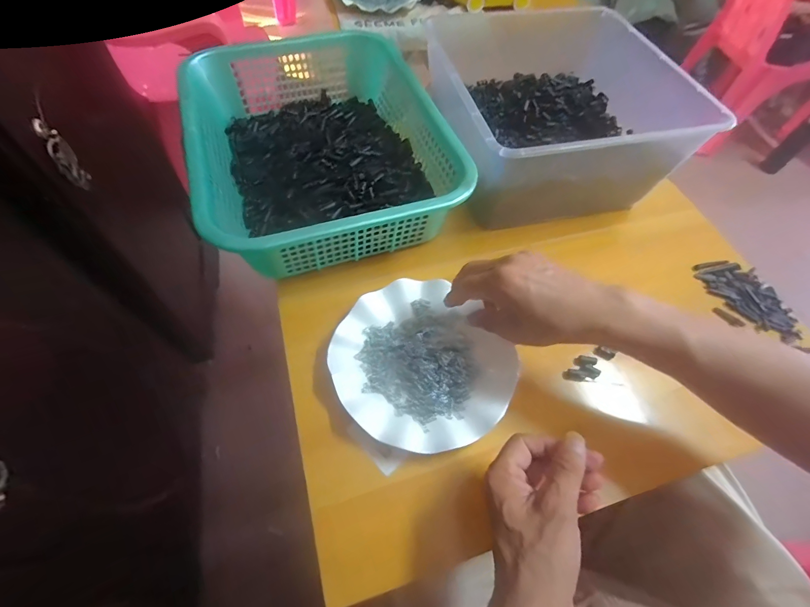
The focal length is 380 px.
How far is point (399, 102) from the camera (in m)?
0.465
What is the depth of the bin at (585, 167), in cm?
52.8
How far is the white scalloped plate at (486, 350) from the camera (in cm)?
40.0
